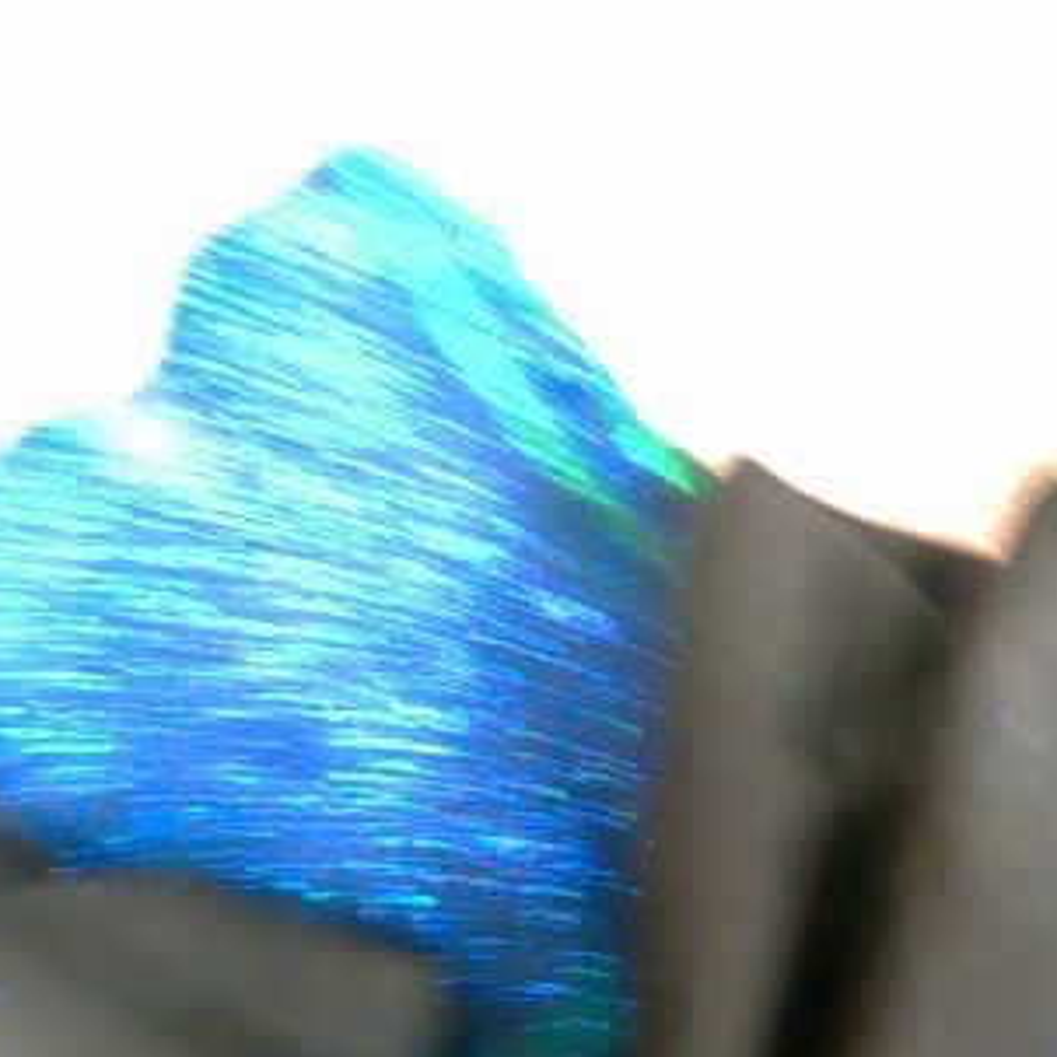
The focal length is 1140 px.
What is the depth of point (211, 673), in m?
0.267
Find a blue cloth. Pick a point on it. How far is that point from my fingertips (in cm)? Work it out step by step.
Where the fingertips would meet: pixel (519, 1035), depth ≈ 9.5 cm
Blue cloth: pixel (257, 631), depth ≈ 26.6 cm
Ahead = object depth − fingertip depth = 26.6 − 9.5 = 17.1 cm
Right of the fingertips ≈ -6.3 cm
Down from the fingertips ≈ -3.4 cm
Straight-line distance = √(ahead² + right² + down²) = √(17.1² + (-6.3)² + (-3.4)²) = 18.5 cm
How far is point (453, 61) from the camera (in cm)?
25.6
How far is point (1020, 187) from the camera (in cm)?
25.9
